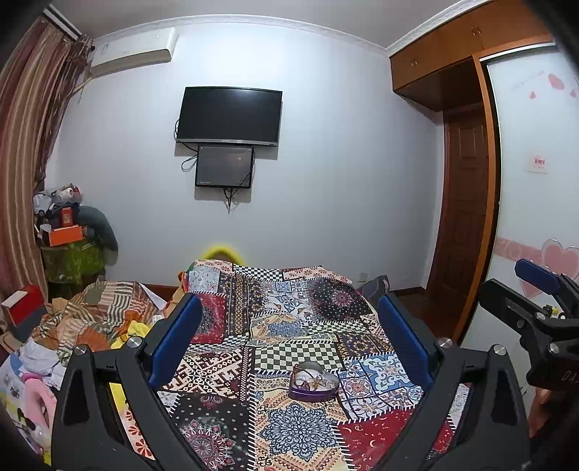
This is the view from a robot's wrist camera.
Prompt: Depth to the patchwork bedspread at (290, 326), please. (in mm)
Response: Approximately 672 mm.

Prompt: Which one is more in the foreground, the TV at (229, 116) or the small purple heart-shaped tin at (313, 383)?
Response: The small purple heart-shaped tin.

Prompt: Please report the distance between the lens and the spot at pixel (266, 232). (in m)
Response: Approximately 1.676 m.

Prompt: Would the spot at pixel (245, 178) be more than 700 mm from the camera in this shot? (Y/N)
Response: Y.

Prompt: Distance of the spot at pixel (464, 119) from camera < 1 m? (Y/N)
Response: N.

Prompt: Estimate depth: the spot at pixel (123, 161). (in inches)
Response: Approximately 51.2 in.

